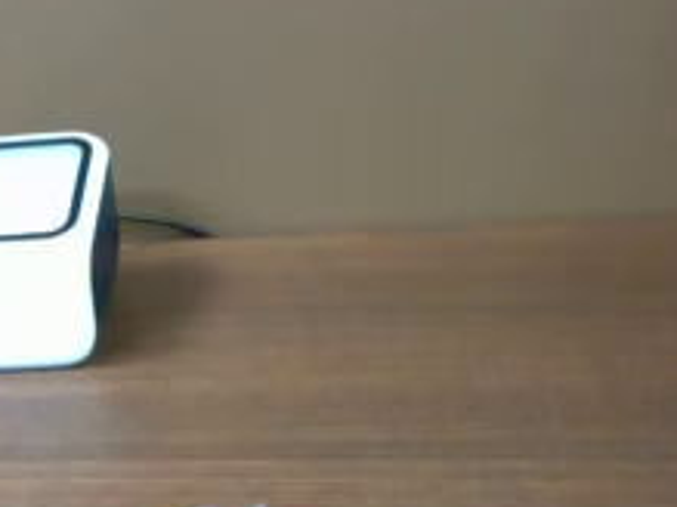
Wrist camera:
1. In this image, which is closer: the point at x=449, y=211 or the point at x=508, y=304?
the point at x=508, y=304
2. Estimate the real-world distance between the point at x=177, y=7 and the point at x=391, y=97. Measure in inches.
~5.4 inches
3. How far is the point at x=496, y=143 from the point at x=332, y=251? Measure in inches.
~4.7 inches
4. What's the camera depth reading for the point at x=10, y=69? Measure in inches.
~23.6 inches
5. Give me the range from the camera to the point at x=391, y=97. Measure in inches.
~23.8 inches
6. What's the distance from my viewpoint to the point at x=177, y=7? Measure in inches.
~22.9 inches
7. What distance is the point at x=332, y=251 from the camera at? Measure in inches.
~24.1 inches
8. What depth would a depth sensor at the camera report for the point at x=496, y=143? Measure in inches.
~24.3 inches
